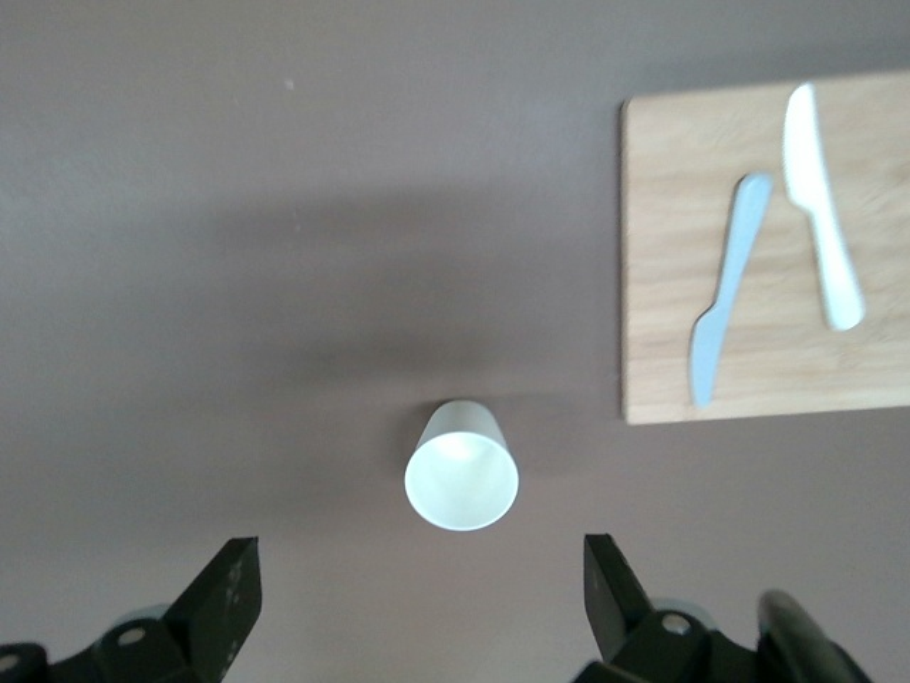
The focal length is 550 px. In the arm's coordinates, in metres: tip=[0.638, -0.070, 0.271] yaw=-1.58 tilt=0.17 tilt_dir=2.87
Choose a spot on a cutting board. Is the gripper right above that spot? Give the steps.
Cutting board: pixel (690, 143)
Going straight down, the gripper lands at: (455, 324)
Gap right in the image ≈ 0.161 m
Gap up in the image ≈ 0.129 m
Image right, in the arm's axes = (cos(yaw), sin(yaw)) = (cos(-1.58), sin(-1.58)) = (-0.009, -1.000)
Image up, in the arm's axes = (-sin(yaw), cos(yaw)) = (1.000, -0.009)
Move = gap right × image right + gap up × image up = 0.161 × (-0.009, -1.000) + 0.129 × (1.000, -0.009) = (0.128, -0.162) m
New position = tip + move = (0.638, -0.070) + (0.128, -0.162) = (0.766, -0.232) m
Distance to move = √(0.128² + (-0.162)²) = 0.206 m
Lined up (within 0.02 m)? 0.206 ≥ 0.02, so no
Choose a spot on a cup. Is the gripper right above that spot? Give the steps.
Cup: pixel (475, 456)
Going straight down, the gripper lands at: (455, 324)
Gap right in the image ≈ 0.015 m
Gap up in the image ≈ -0.108 m
Image right, in the arm's axes = (cos(yaw), sin(yaw)) = (cos(-1.58), sin(-1.58)) = (-0.009, -1.000)
Image up, in the arm's axes = (-sin(yaw), cos(yaw)) = (1.000, -0.009)
Move = gap right × image right + gap up × image up = 0.015 × (-0.009, -1.000) + (-0.108) × (1.000, -0.009) = (-0.108, -0.014) m
New position = tip + move = (0.638, -0.070) + (-0.108, -0.014) = (0.530, -0.084) m
Distance to move = √((-0.108)² + (-0.014)²) = 0.109 m
Lined up (within 0.02 m)? 0.109 ≥ 0.02, so no
